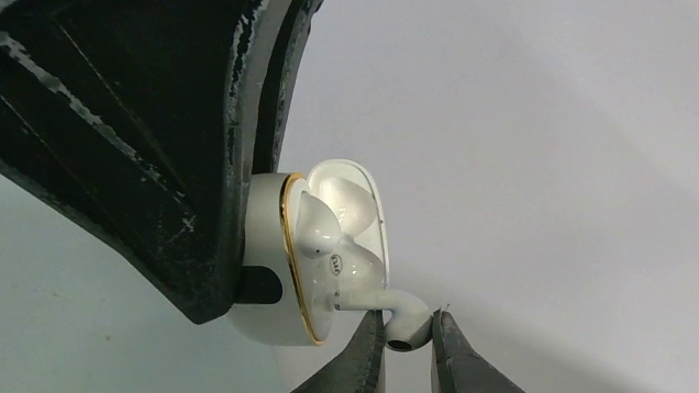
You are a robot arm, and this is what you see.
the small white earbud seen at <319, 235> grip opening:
12mm
